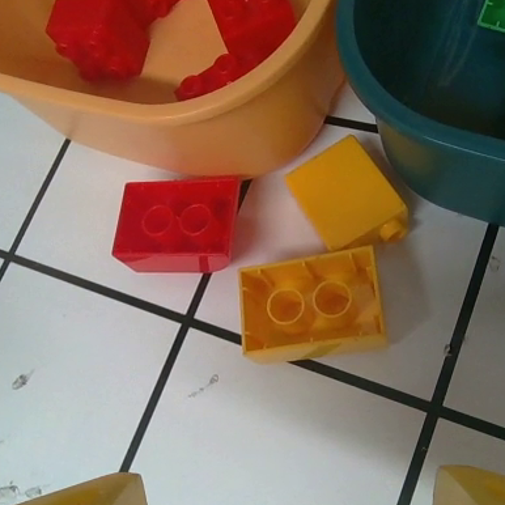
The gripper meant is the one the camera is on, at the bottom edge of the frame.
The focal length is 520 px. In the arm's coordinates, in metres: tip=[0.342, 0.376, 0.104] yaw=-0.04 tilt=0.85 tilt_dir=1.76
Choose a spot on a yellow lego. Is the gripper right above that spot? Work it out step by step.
Yellow lego: pixel (352, 207)
Going straight down, the gripper lands at: (352, 497)
Error right in the image ≈ 0.009 m
Error up in the image ≈ 0.098 m
Image right, in the arm's axes = (cos(yaw), sin(yaw)) = (cos(-0.04), sin(-0.04)) = (0.999, -0.040)
Image up, in the arm's axes = (-sin(yaw), cos(yaw)) = (0.040, 0.999)
Move = error right × image right + error up × image up = 0.009 × (0.999, -0.040) + 0.098 × (0.040, 0.999) = (0.013, 0.098) m
New position = tip + move = (0.342, 0.376) + (0.013, 0.098) = (0.355, 0.474) m
Length of the move = √(0.013² + 0.098²) = 0.099 m
Lined up (within 0.02 m)? 0.099 ≥ 0.02, so no
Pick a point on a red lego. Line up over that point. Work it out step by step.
Red lego: pixel (175, 226)
Going straight down, the gripper lands at: (352, 497)
Error right in the image ≈ -0.057 m
Error up in the image ≈ 0.098 m
Image right, in the arm's axes = (cos(yaw), sin(yaw)) = (cos(-0.04), sin(-0.04)) = (0.999, -0.040)
Image up, in the arm's axes = (-sin(yaw), cos(yaw)) = (0.040, 0.999)
Move = error right × image right + error up × image up = -0.057 × (0.999, -0.040) + 0.098 × (0.040, 0.999) = (-0.053, 0.100) m
New position = tip + move = (0.342, 0.376) + (-0.053, 0.100) = (0.289, 0.476) m
Length of the move = √((-0.053)² + 0.100²) = 0.113 m
Already lined up (within 0.02 m)? 0.113 ≥ 0.02, so no
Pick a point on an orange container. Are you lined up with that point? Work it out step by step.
Orange container: pixel (245, 128)
Going straight down, the gripper lands at: (352, 497)
Error right in the image ≈ -0.021 m
Error up in the image ≈ 0.116 m
Image right, in the arm's axes = (cos(yaw), sin(yaw)) = (cos(-0.04), sin(-0.04)) = (0.999, -0.040)
Image up, in the arm's axes = (-sin(yaw), cos(yaw)) = (0.040, 0.999)
Move = error right × image right + error up × image up = -0.021 × (0.999, -0.040) + 0.116 × (0.040, 0.999) = (-0.016, 0.117) m
New position = tip + move = (0.342, 0.376) + (-0.016, 0.117) = (0.326, 0.493) m
Length of the move = √((-0.016)² + 0.117²) = 0.118 m
Lined up (within 0.02 m)? 0.118 ≥ 0.02, so no
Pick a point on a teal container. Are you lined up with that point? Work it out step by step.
Teal container: pixel (431, 72)
Going straight down, the gripper lands at: (352, 497)
Error right in the image ≈ 0.045 m
Error up in the image ≈ 0.158 m
Image right, in the arm's axes = (cos(yaw), sin(yaw)) = (cos(-0.04), sin(-0.04)) = (0.999, -0.040)
Image up, in the arm's axes = (-sin(yaw), cos(yaw)) = (0.040, 0.999)
Move = error right × image right + error up × image up = 0.045 × (0.999, -0.040) + 0.158 × (0.040, 0.999) = (0.051, 0.156) m
New position = tip + move = (0.342, 0.376) + (0.051, 0.156) = (0.393, 0.532) m
Length of the move = √(0.051² + 0.156²) = 0.164 m
Lined up (within 0.02 m)? 0.164 ≥ 0.02, so no
